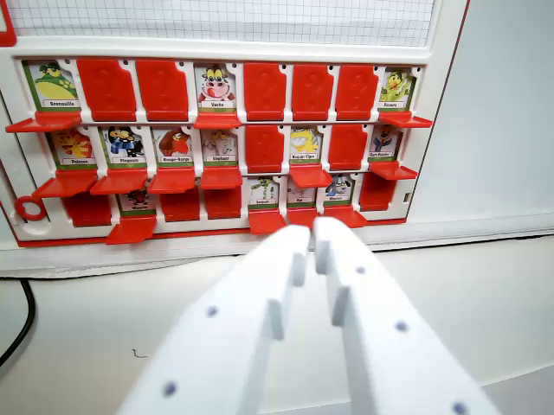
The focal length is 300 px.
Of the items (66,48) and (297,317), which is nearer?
(66,48)

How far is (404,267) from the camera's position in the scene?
28.2 centimetres

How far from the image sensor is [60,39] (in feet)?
0.536

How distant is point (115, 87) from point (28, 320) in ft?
0.603

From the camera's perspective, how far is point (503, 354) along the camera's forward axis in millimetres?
270

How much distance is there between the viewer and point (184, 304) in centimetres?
24.2

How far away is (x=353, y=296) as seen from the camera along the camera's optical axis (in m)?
0.068

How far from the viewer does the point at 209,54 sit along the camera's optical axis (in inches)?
7.03

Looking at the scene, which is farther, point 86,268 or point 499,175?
point 499,175

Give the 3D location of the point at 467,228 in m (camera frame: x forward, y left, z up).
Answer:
(0.290, -0.183, -0.031)

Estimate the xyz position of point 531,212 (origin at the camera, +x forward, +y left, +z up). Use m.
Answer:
(0.307, -0.259, -0.016)

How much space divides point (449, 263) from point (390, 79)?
0.188 meters

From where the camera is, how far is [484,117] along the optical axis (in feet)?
0.807

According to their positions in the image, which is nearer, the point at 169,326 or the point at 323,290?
the point at 169,326

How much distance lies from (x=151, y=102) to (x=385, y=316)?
0.181 m

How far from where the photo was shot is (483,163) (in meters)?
0.269

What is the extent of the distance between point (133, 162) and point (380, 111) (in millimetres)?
180

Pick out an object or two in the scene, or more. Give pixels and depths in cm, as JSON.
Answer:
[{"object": "card", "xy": [397, 89], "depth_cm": 21.7}, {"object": "cow", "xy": [217, 86], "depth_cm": 19.4}]
